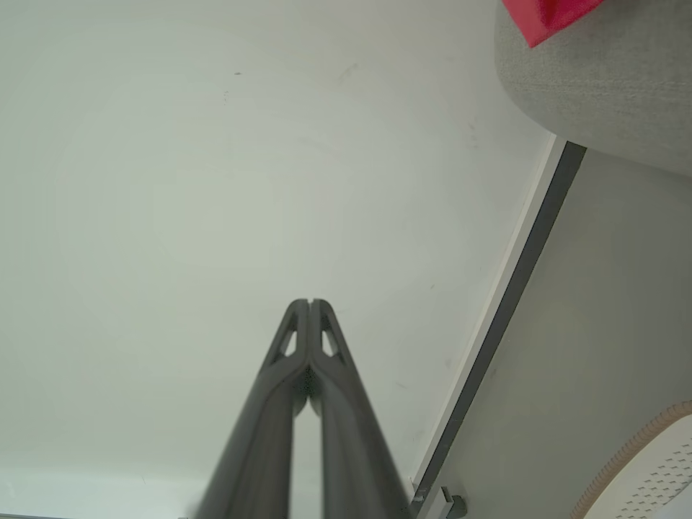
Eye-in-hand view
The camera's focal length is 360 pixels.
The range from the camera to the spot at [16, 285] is 24.0 inches.
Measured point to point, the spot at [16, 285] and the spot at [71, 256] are 5.4 inches apart.
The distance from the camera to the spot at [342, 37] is 20.6 inches.
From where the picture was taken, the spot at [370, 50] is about 21.1 inches away.
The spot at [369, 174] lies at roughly 24.2 inches from the camera.
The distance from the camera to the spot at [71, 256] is 23.8 inches.
